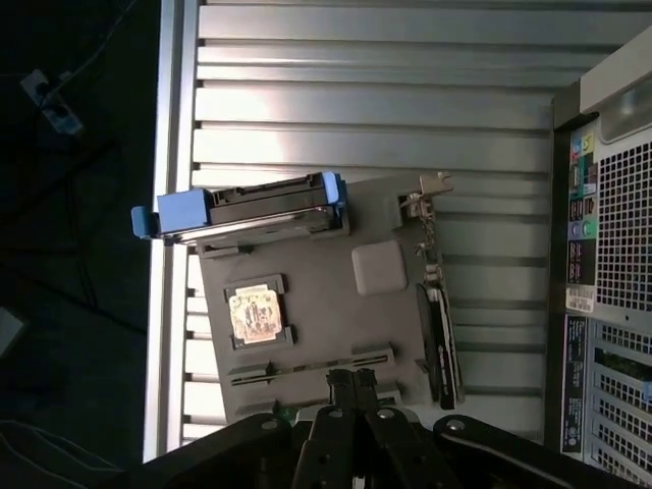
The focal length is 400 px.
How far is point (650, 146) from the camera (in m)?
0.258
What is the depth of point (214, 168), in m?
0.381
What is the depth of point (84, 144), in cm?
121.5
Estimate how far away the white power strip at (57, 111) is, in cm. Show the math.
Physical span ~ 22.9 cm
Opposite edges: (29, 75), (74, 134)
Span in the image = sqrt((74 - 29)**2 + (134 - 75)**2) = 74 px
Distance = focal length * physical span / span in the image = 400 * 22.9 / 74 = 123.8 cm
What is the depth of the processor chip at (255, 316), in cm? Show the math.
Physical span ~ 4.8 cm
Opposite edges: (251, 287), (259, 342)
Span in the image = sqrt((259 - 251)**2 + (342 - 287)**2) = 56 px
Distance = focal length * physical span / span in the image = 400 * 4.8 / 56 = 34.3 cm
